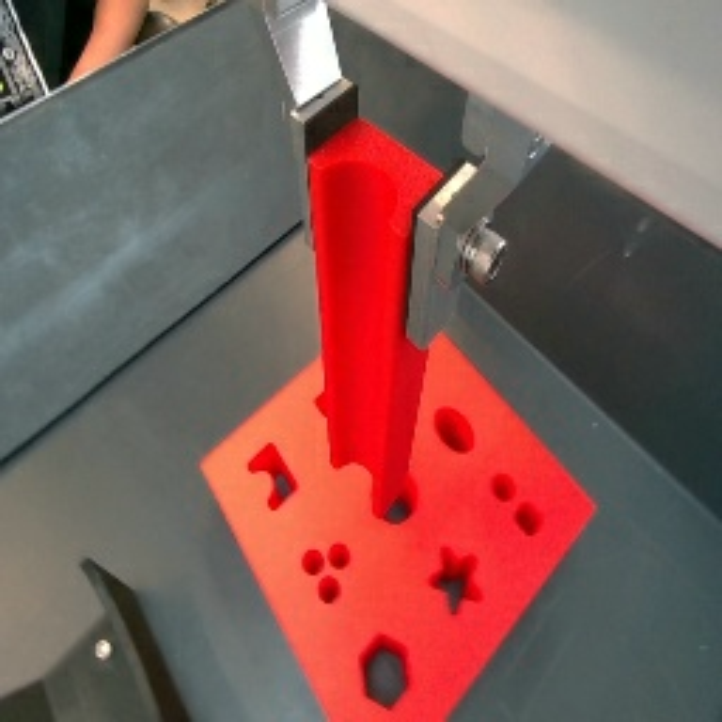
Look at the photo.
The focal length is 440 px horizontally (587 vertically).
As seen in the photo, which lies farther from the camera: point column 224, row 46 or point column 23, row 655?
It's point column 224, row 46.
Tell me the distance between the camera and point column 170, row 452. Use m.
Its depth is about 0.424 metres.
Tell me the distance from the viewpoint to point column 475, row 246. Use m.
0.106 metres or so.
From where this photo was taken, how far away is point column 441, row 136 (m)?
It's 0.476 metres away.
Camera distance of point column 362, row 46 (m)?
Approximately 0.506 metres.
